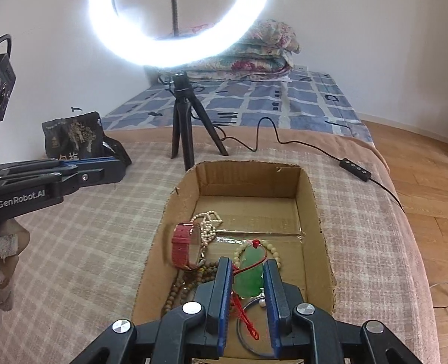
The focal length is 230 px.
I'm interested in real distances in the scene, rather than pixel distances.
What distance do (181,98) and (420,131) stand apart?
1.893m

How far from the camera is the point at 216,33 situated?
0.896 feet

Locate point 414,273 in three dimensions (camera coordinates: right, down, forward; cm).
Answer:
(26.4, 12.2, 21.9)

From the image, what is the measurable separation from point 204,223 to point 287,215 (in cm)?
11.9

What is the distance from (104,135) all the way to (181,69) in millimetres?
190

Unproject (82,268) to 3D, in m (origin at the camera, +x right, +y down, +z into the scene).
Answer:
(-0.213, 0.121, 0.276)

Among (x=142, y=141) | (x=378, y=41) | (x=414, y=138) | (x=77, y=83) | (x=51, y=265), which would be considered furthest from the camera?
(x=414, y=138)

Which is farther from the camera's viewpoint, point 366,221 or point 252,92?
point 252,92

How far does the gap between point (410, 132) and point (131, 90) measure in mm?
1914

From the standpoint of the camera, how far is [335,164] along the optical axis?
42.7cm

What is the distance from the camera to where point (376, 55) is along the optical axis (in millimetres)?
1138

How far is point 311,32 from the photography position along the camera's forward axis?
1.202m

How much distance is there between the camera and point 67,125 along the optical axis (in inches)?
15.78

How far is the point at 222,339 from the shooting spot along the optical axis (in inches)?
2.52

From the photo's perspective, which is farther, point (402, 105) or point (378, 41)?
point (402, 105)

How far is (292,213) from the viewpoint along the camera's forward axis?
0.321 m

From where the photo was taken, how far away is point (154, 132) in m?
0.604
